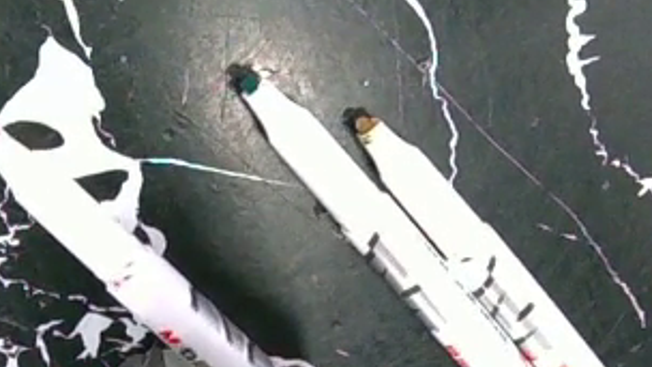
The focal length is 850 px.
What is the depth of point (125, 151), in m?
0.13
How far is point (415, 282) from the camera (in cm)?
14.8
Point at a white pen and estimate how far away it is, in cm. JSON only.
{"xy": [481, 262], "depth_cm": 15.1}
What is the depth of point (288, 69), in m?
0.13
